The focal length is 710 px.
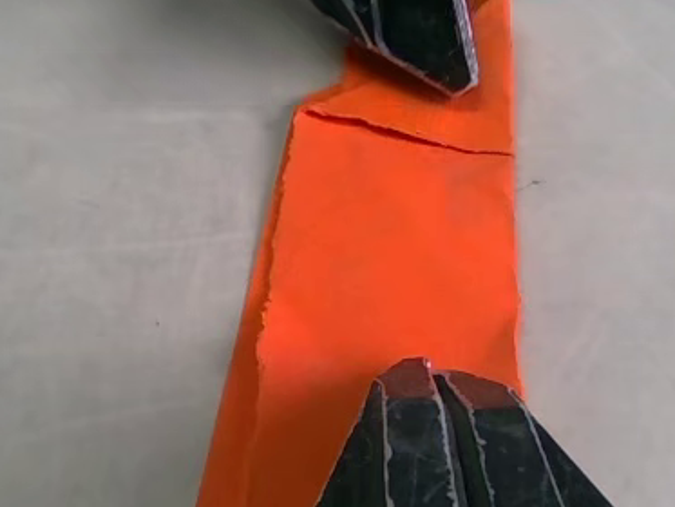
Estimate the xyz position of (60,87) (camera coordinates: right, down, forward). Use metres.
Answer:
(-0.048, -0.028, 0.129)

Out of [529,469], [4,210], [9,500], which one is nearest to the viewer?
[529,469]

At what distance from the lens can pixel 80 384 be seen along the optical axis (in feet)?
0.334

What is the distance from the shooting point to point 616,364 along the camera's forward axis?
10.7 cm

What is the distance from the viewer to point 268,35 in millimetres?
143

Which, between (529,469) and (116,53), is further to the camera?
(116,53)

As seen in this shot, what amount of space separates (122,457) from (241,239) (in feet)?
0.129

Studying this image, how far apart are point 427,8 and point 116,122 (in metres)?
0.058

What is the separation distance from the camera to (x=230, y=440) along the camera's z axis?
0.333 feet

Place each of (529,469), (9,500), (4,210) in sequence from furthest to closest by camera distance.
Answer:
(4,210), (9,500), (529,469)

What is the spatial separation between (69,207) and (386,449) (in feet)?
0.235

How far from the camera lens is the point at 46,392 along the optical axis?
0.331 feet

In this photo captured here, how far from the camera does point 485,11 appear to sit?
14.5cm

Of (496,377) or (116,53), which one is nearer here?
(496,377)

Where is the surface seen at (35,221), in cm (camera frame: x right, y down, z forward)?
(-4.7, -0.5, 11.5)

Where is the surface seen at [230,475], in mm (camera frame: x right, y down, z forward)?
(-15, 31, 99)

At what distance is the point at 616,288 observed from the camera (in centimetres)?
11.4

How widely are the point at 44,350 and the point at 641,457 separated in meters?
0.088

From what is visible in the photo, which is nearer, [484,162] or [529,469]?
[529,469]

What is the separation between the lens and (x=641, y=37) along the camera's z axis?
0.149 m

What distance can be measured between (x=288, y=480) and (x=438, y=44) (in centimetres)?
8.1

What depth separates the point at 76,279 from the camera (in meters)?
0.111

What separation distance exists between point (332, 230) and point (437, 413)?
0.050 metres
